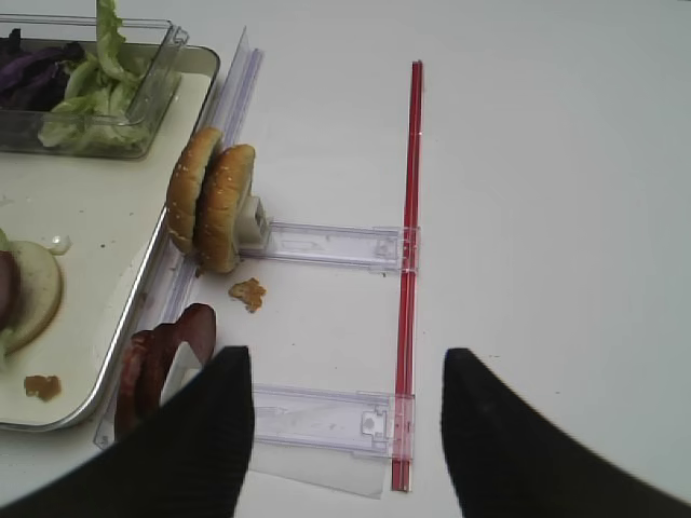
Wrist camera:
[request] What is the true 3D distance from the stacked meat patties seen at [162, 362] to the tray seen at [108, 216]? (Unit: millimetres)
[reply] about 176 mm
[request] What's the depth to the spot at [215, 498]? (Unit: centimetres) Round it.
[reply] about 9 cm
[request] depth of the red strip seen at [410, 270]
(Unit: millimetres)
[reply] about 375 mm
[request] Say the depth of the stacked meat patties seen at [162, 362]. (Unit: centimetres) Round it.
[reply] about 28 cm
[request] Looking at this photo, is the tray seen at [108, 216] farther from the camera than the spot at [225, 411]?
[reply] yep
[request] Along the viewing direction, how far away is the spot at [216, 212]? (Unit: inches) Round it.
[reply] about 13 in
